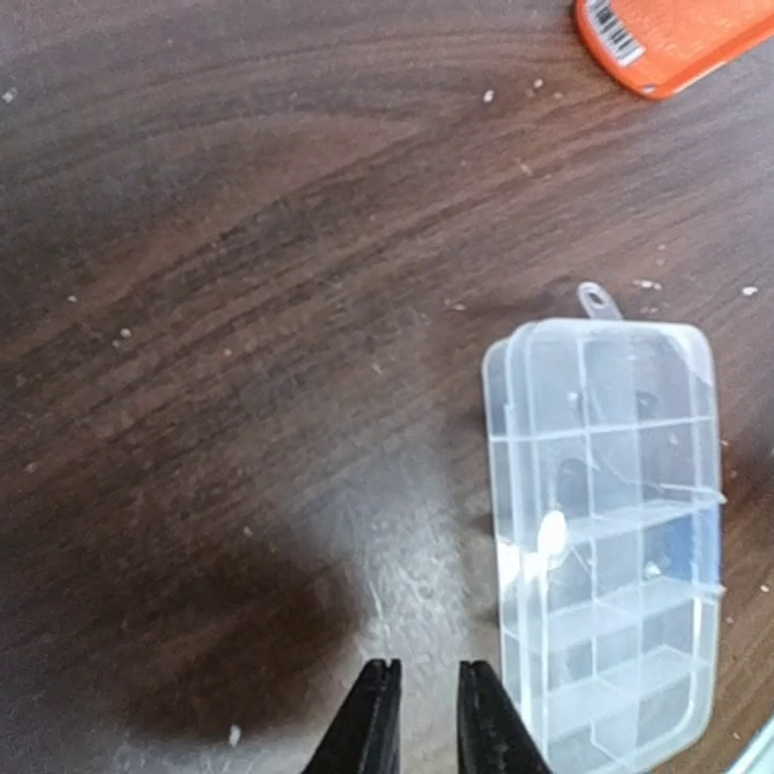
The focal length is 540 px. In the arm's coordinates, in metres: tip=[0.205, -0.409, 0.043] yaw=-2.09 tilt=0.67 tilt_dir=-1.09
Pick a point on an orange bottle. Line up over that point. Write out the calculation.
Orange bottle: pixel (658, 47)
Spot straight below the gripper: (381, 641)
Error right in the picture ≈ 0.079 m
Error up in the picture ≈ 0.174 m
Picture right, in the arm's axes = (cos(yaw), sin(yaw)) = (cos(-2.09), sin(-2.09)) = (-0.496, -0.868)
Picture up, in the arm's axes = (-sin(yaw), cos(yaw)) = (0.868, -0.496)
Move = error right × picture right + error up × picture up = 0.079 × (-0.496, -0.868) + 0.174 × (0.868, -0.496) = (0.112, -0.155) m
Target = tip + move = (0.205, -0.409) + (0.112, -0.155) = (0.317, -0.564) m
Length of the move = √(0.112² + (-0.155)²) = 0.191 m
Lined up already (within 0.02 m)? 0.191 ≥ 0.02, so no
